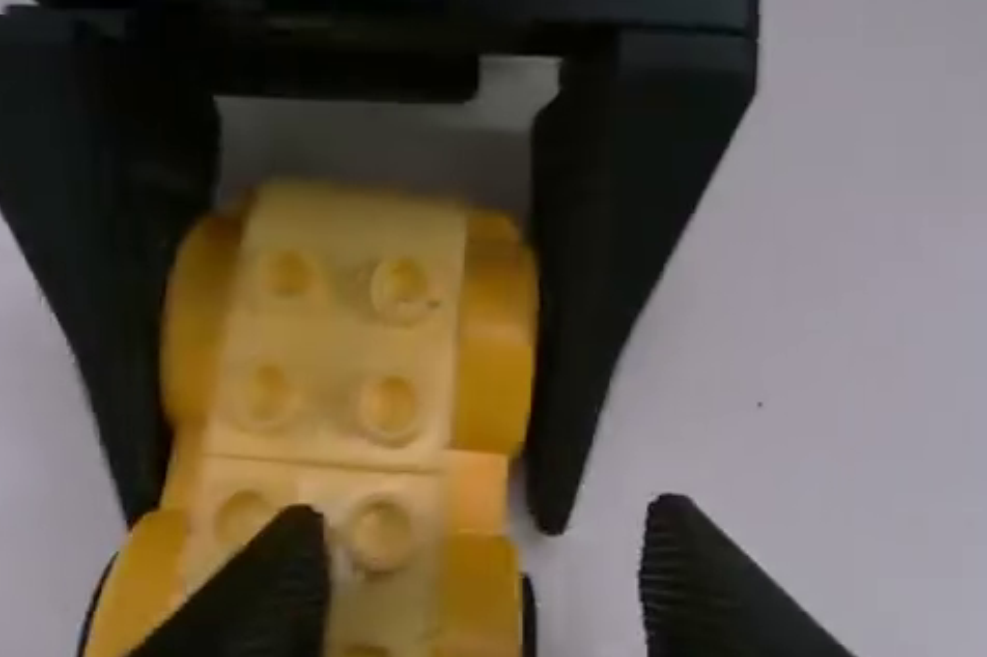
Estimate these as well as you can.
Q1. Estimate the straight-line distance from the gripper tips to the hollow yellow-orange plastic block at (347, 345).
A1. approx 32 mm

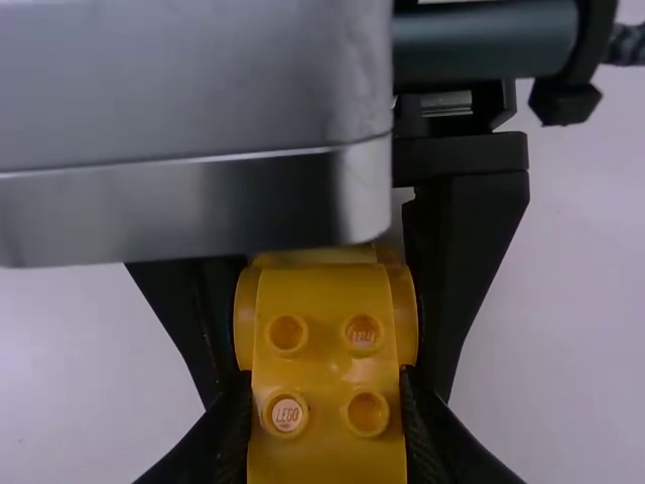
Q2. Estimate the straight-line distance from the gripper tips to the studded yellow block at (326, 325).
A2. approx 18 mm

